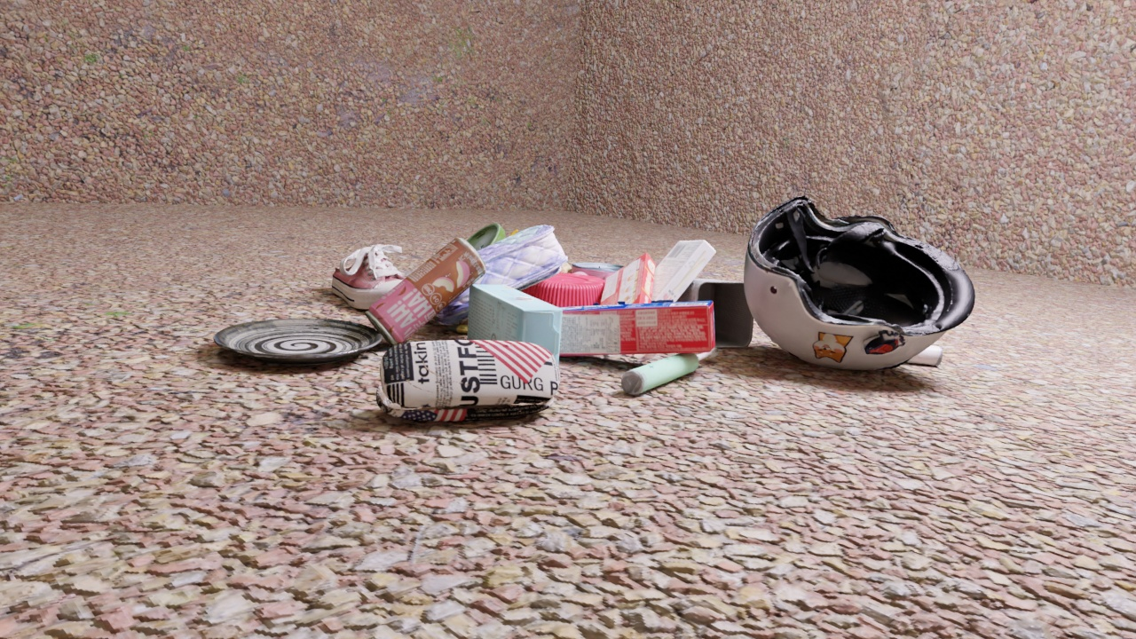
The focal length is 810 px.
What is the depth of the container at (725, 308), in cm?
114.2
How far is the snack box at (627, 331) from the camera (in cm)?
96.1
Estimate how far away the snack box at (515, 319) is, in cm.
95.6
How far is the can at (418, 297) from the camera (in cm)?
97.7
